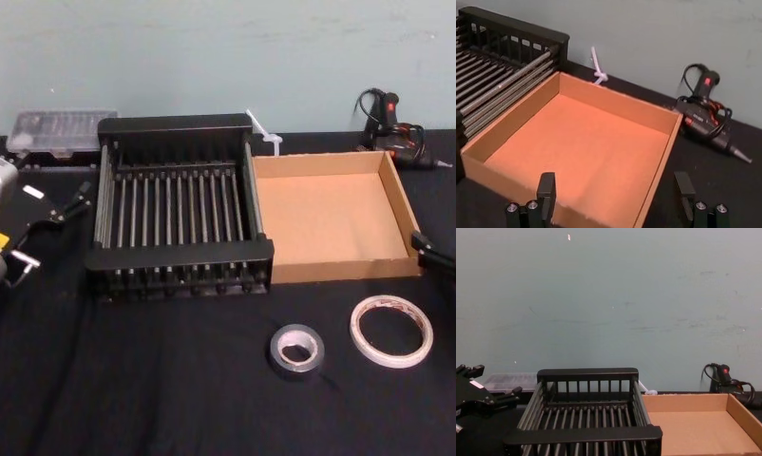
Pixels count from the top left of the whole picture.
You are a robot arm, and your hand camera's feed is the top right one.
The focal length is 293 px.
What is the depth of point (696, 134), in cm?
40.4
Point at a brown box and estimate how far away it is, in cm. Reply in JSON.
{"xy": [507, 135], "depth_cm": 37.0}
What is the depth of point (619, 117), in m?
0.440
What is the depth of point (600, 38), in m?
0.525
